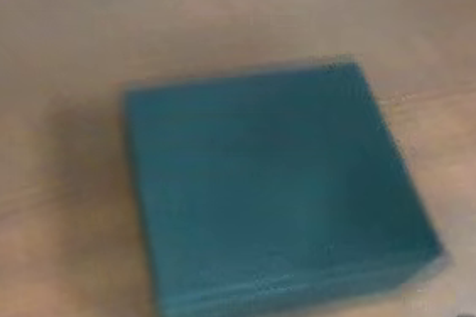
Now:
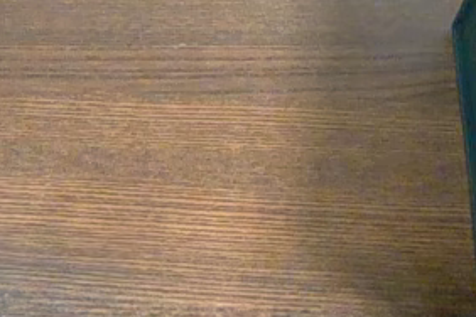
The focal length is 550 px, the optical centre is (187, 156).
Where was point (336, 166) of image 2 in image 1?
[74, 251]
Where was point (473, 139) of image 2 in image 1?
[139, 217]
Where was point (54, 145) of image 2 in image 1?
out of view
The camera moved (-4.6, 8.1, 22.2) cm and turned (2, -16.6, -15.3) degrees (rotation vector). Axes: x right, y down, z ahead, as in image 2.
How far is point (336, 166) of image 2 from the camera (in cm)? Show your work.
Same point in image 1: (74, 251)
Lens distortion: small
Corrected for the turn = (74, 251) rotated by (-2, 16.6, 15.3) degrees = (210, 257)
Disparity in x = 210 - 336 = -126 px
Pixels from centre = 210 - 187 = 23 px
Depth = (focal length × move right - pixels from centre × move ahead) / disparity = (550 × (-4.6) - 23 × 22.2) / (-126) = (-2530 - 510.6) / (-126) = -3040.6 / (-126) = 24.1 cm
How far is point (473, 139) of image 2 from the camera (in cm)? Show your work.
Same point in image 1: (139, 217)
Lens distortion: small
Corrected for the turn = (139, 217) rotated by (-2, 16.6, 15.3) degrees = (281, 244)
Disparity in x = 281 - 473 = -192 px
Pixels from centre = 281 - 187 = 94 px
Depth = (focal length × move right - pixels from centre × move ahead) / disparity = (550 × (-4.6) - 94 × 22.2) / (-192) = (-2530 - 2086.8) / (-192) = -4616.8 / (-192) = 24.0 cm
